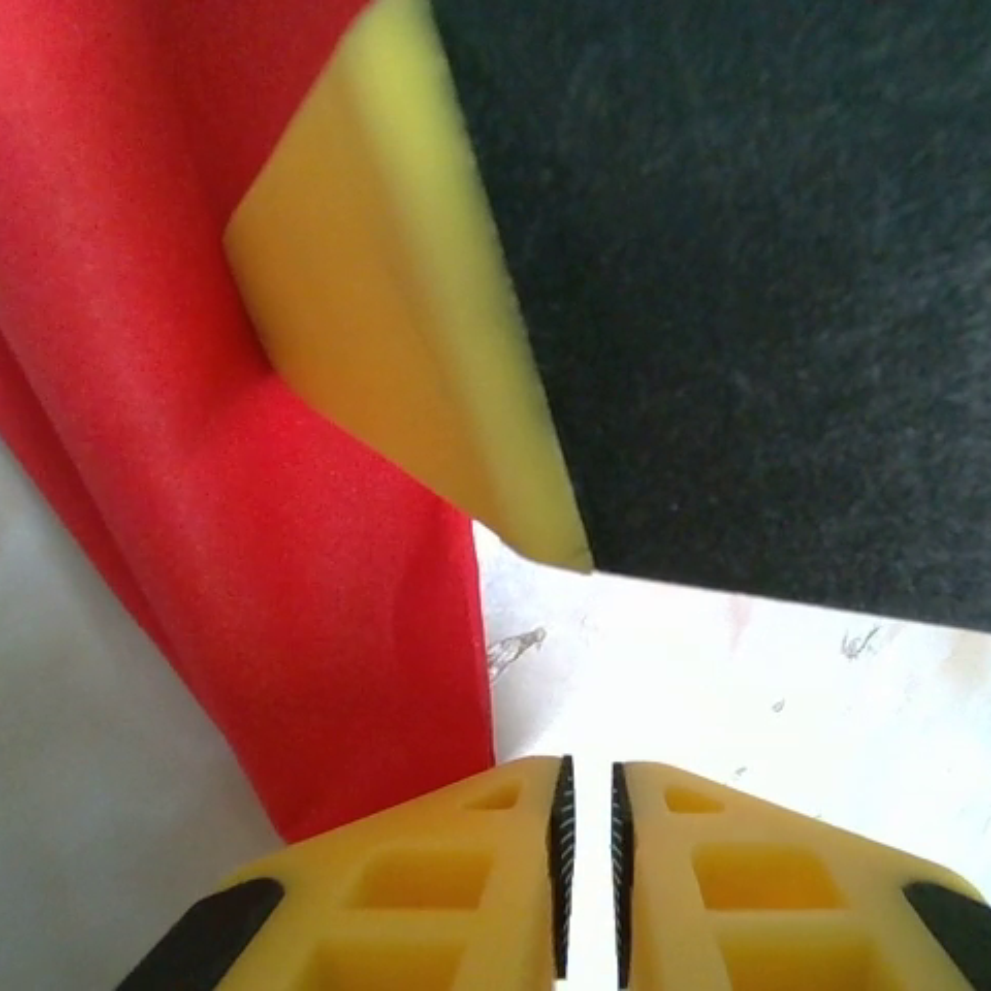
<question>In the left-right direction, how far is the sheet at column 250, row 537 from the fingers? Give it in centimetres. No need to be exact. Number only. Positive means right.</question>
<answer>-3</answer>
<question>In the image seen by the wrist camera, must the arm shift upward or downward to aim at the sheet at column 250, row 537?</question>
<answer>up</answer>
